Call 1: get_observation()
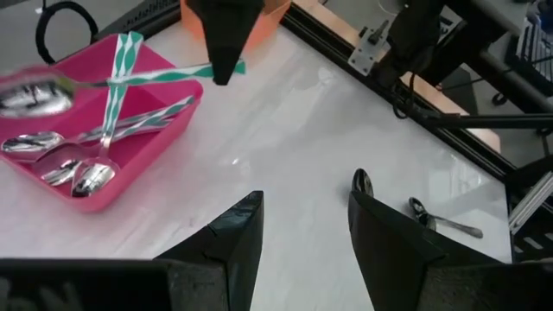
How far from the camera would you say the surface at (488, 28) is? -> 753 mm.
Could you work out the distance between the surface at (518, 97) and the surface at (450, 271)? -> 1012 mm.
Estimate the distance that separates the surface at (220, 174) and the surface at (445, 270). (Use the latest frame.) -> 331 mm.
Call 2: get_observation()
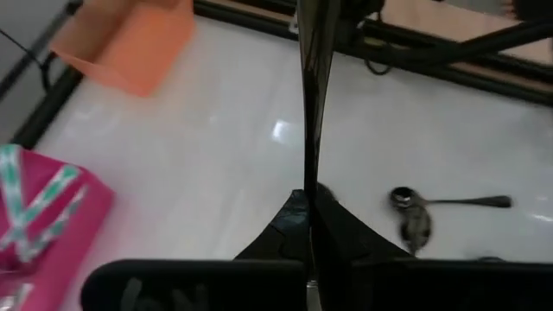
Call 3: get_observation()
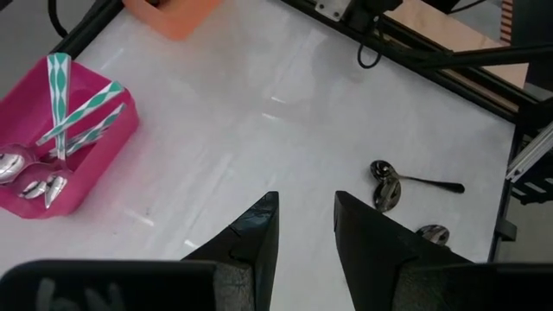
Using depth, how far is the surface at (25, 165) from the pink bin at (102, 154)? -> 92 mm.
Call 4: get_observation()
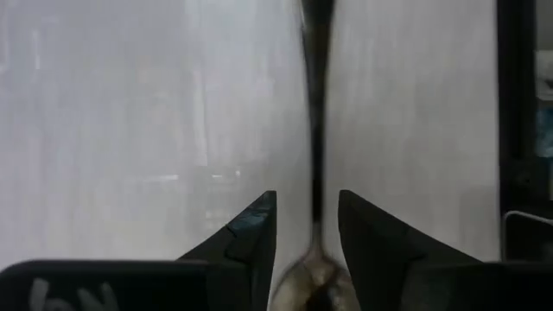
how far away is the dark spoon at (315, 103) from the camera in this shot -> 115 mm.
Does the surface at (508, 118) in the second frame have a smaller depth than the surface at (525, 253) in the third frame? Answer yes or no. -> Yes.
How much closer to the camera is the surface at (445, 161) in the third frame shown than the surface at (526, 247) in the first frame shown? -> 199 mm.
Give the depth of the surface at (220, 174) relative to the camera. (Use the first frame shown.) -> 366 mm.
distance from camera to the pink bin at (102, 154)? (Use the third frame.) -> 357 mm.
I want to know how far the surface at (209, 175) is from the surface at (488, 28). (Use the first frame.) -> 855 mm.
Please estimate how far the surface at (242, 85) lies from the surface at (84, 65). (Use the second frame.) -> 219 mm.
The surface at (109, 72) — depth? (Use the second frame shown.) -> 382 mm.
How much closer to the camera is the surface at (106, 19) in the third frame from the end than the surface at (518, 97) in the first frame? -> 360 mm.
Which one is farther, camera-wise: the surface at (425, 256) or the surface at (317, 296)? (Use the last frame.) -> The surface at (317, 296).
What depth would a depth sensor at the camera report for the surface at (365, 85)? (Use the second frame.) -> 441 mm.
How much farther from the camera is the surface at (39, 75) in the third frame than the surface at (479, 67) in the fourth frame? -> 242 mm.
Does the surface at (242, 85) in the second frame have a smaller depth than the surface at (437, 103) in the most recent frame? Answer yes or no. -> No.
